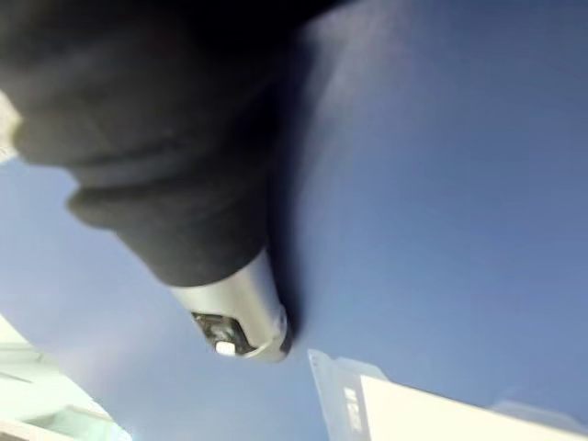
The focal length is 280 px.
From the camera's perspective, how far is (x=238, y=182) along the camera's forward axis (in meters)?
0.065

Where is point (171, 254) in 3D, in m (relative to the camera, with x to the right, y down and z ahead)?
(-0.028, 0.006, 0.068)

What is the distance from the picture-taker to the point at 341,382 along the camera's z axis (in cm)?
17.2

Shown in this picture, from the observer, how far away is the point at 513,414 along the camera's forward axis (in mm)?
138

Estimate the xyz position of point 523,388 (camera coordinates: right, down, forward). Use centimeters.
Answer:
(11.1, 7.4, 12.9)

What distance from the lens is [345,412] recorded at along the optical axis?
0.189 metres

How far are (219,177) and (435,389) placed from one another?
0.160 meters

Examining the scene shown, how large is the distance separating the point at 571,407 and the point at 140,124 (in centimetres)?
20.2

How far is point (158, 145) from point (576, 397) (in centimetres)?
19.3

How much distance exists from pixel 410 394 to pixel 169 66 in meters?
0.185

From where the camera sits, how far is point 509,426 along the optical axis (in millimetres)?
142

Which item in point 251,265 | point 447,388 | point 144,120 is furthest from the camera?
point 447,388

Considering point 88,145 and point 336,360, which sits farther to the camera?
point 336,360

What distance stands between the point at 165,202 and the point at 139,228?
0.011m

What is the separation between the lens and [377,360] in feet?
0.496

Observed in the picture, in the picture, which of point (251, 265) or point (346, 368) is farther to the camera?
point (346, 368)

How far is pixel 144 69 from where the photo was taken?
0.046 meters

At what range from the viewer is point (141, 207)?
59mm

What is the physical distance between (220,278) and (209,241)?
13mm

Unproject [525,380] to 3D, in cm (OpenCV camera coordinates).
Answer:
(11.1, 6.9, 12.7)

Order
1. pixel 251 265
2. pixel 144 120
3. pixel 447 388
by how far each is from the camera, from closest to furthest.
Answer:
pixel 144 120
pixel 251 265
pixel 447 388

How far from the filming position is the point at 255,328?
102 mm
